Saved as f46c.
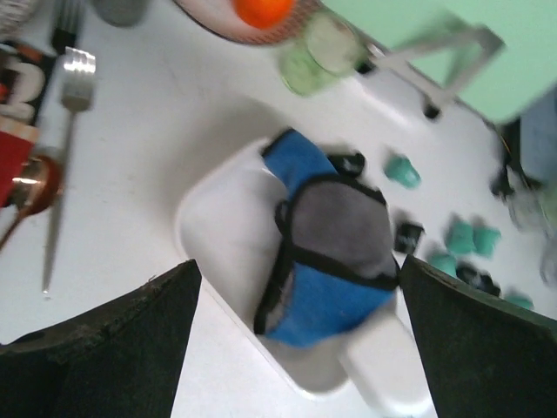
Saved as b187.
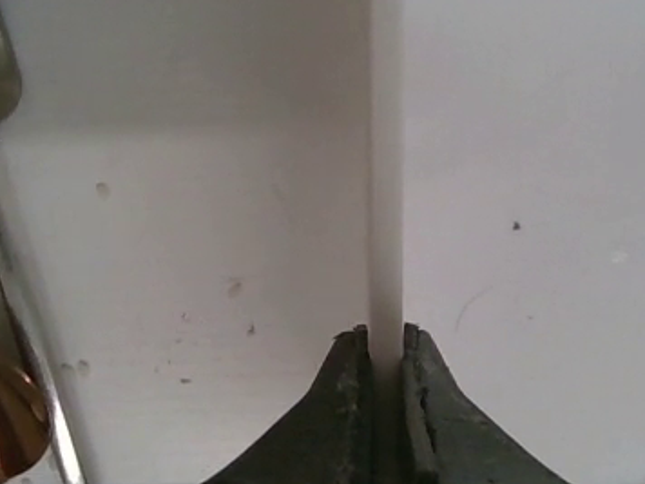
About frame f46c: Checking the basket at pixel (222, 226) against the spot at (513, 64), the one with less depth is the basket at pixel (222, 226).
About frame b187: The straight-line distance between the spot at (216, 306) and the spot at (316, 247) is 3 centimeters.
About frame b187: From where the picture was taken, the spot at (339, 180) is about 20 centimeters away.
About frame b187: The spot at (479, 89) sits 19 centimeters from the camera.
